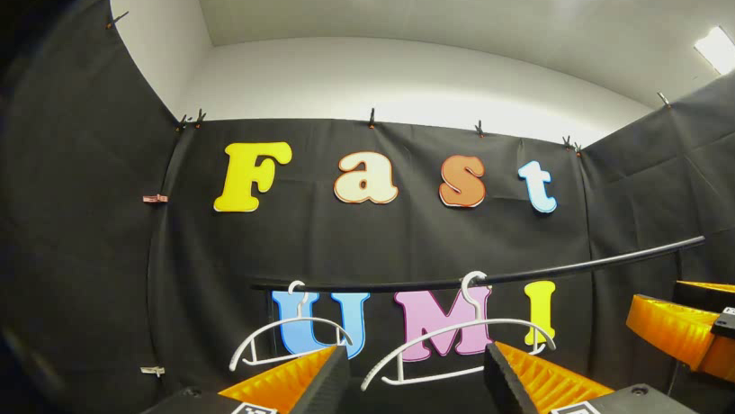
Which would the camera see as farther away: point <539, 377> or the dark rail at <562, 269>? The dark rail at <562, 269>.
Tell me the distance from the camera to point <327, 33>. 2176 millimetres.
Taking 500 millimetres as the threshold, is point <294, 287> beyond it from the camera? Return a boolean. True
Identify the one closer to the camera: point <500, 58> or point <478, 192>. Point <478, 192>.
